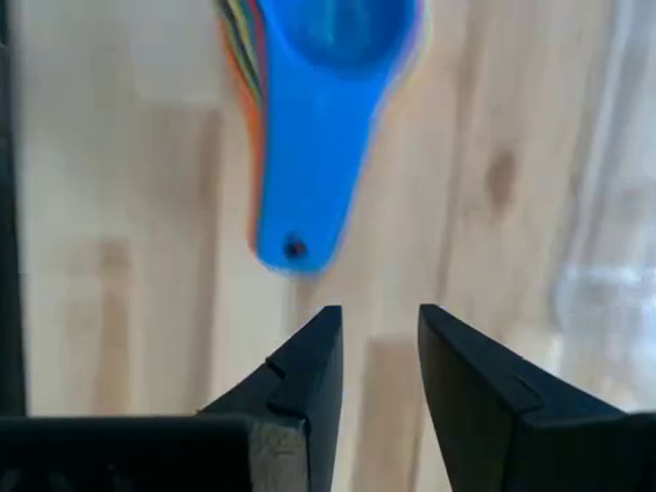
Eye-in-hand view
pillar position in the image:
not in the image
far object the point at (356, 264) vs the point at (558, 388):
the point at (356, 264)
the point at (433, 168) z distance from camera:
246 millimeters
